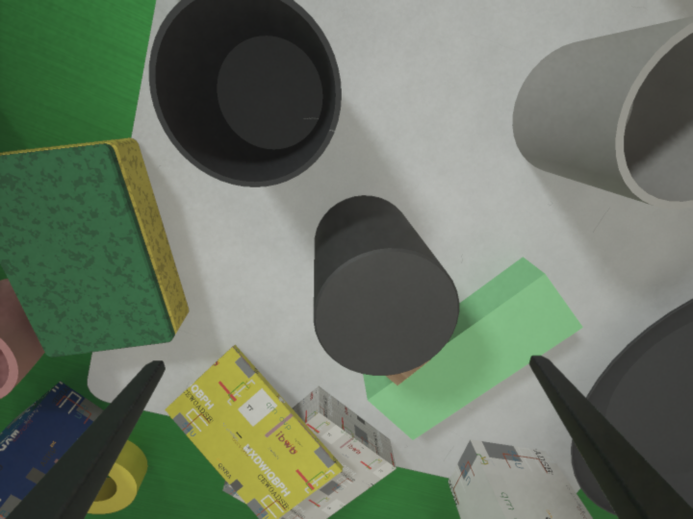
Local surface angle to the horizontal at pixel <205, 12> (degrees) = 90
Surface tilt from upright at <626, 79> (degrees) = 0
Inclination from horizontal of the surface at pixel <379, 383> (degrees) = 90
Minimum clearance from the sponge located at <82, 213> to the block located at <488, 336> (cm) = 12.4
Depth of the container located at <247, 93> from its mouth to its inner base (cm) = 6.9
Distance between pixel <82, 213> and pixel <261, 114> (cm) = 9.8
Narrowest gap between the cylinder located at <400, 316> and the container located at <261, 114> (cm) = 3.5
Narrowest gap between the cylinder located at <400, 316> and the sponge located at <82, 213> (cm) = 8.3
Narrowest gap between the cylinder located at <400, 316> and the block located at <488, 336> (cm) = 4.7
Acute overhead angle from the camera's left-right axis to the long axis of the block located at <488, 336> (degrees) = 41
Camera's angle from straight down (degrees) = 23
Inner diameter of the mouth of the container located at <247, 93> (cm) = 5.8
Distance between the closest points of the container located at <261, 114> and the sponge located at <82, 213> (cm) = 4.4
